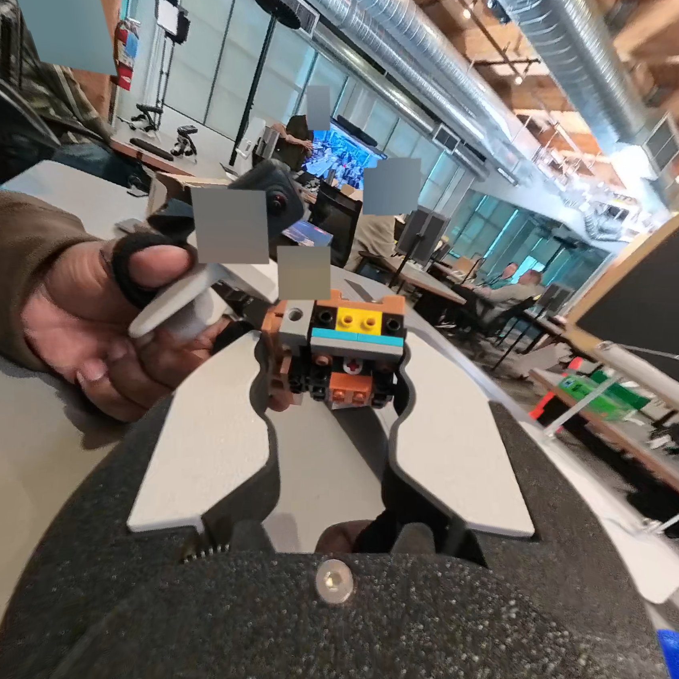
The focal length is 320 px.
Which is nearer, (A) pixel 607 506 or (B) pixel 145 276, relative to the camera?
(B) pixel 145 276

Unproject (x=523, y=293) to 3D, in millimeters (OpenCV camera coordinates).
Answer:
(2035, -487, 3662)

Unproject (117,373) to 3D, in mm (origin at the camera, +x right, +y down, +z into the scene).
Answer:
(-115, 18, 165)

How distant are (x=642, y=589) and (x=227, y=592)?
422 mm

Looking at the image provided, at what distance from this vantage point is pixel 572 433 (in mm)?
1501

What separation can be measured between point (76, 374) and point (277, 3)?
3526 mm

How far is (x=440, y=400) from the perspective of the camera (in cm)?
9.1

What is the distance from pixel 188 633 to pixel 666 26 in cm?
462.0

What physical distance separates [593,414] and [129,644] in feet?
5.73

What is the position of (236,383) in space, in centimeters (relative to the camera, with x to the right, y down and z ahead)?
(-3.1, 1.4, 9.5)

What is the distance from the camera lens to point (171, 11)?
3737 mm

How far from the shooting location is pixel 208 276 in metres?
0.13

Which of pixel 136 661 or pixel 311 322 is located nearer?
pixel 136 661

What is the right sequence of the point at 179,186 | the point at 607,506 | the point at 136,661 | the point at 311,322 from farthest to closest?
the point at 179,186 → the point at 607,506 → the point at 311,322 → the point at 136,661

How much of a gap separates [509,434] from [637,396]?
204.9cm

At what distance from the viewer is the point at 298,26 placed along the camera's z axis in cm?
274.8

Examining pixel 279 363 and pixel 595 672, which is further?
pixel 279 363

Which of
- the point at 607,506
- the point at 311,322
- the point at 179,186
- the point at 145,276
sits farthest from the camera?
the point at 179,186

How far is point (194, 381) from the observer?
95mm

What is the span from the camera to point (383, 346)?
111mm

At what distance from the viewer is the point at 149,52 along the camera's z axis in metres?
4.39

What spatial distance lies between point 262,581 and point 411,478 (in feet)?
0.12

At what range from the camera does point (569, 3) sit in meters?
2.36
